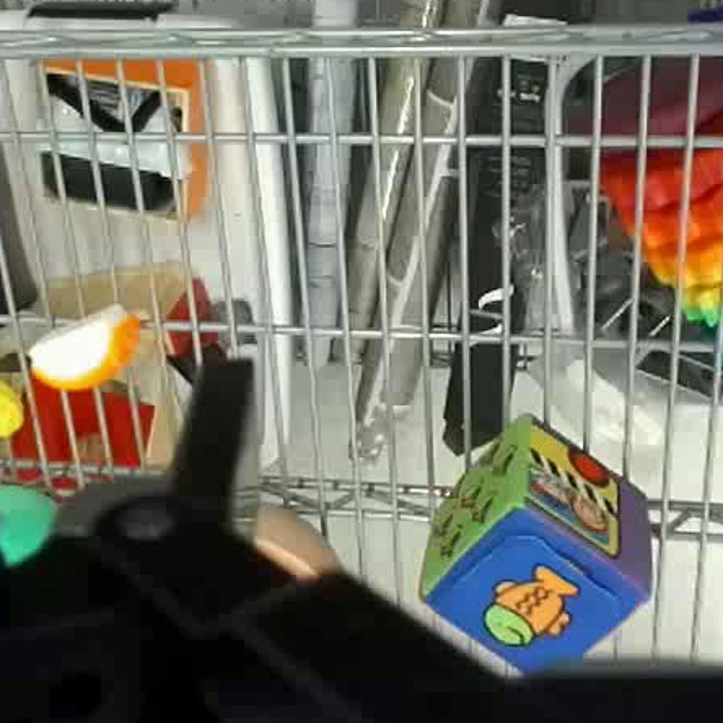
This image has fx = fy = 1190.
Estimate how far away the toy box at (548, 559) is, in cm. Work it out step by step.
Actual span: about 9.7 cm
Edges: (452, 492), (629, 616)
Span in pixels = sqrt((629 - 452)^2 + (616 - 492)^2) = 216 px
Distance from the camera = focal length * actual span / span in pixels = 1190 * 9.7 / 216 = 53.4 cm
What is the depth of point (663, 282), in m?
0.969
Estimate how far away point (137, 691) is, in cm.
11.5
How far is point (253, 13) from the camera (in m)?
1.165
